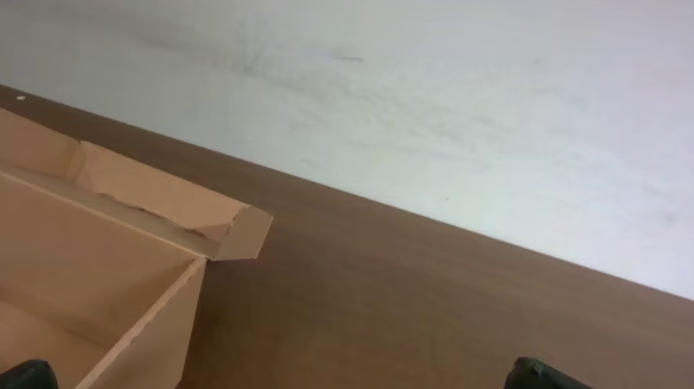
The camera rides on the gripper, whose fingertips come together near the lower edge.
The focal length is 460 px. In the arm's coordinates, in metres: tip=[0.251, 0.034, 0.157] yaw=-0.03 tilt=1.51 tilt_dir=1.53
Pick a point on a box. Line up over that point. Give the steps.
Box: pixel (25, 245)
Going straight down, the gripper lands: below the picture
Offset right in the picture ≈ -0.140 m
Offset up in the picture ≈ 0.173 m
Picture right, in the arm's axes = (cos(yaw), sin(yaw)) = (cos(-0.03), sin(-0.03)) = (1.000, -0.030)
Picture up, in the arm's axes = (-sin(yaw), cos(yaw)) = (0.030, 1.000)
Move = offset right × picture right + offset up × picture up = -0.140 × (1.000, -0.030) + 0.173 × (0.030, 1.000) = (-0.135, 0.177) m
Goal = tip + move = (0.251, 0.034) + (-0.135, 0.177) = (0.116, 0.211) m
Length of the move = √((-0.135)² + 0.177²) = 0.223 m
Lined up already (within 0.02 m)? 0.223 ≥ 0.02, so no
